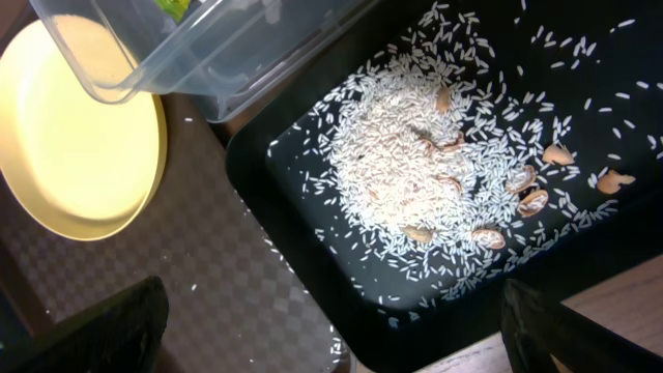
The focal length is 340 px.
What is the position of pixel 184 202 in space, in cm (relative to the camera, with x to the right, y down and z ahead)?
(-11.9, 1.4, 27.8)

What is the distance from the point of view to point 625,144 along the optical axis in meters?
0.19

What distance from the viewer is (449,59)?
208 mm

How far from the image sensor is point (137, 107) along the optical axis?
0.28 metres

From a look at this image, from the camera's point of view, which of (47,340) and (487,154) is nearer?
(47,340)

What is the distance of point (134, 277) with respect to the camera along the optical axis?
0.31 metres

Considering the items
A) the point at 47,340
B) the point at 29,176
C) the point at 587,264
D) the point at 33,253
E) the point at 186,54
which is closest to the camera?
the point at 47,340

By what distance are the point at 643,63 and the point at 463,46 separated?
94 mm

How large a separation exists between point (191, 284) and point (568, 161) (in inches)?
11.55

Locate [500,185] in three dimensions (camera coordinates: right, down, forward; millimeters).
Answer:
(108, 1, 210)

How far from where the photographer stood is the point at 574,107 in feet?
0.63

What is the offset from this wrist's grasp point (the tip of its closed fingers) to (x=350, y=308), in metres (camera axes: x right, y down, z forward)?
(0.016, 0.053, 0.146)

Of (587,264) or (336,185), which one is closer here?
(587,264)

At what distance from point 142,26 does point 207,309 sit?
221 mm

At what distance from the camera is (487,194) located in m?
0.21

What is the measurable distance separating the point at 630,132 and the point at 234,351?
31.9cm

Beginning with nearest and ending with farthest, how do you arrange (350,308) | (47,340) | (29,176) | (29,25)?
1. (47,340)
2. (350,308)
3. (29,25)
4. (29,176)

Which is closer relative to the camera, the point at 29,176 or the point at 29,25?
the point at 29,25

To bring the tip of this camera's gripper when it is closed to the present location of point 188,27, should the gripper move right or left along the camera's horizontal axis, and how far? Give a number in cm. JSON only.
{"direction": "left", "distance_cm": 5.9}

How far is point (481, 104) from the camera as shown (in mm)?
206

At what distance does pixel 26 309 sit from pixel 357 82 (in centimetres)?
40.3

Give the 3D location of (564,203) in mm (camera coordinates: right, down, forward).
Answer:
(142, 11, 201)

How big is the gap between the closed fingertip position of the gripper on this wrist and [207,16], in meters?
0.12

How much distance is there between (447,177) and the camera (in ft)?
0.71

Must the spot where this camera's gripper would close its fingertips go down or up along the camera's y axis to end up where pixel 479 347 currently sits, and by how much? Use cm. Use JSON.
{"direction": "down", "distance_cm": 7.8}

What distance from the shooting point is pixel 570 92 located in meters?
0.19

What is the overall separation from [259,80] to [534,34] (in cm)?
17.6
